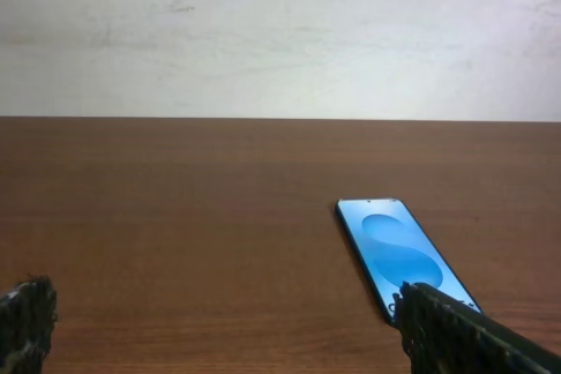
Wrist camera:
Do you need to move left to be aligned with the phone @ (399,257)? No.
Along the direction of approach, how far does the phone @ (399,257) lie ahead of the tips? Approx. 0.203 meters.
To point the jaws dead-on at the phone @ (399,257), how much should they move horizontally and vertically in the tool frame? 0.154 meters right, then 0.155 meters down.
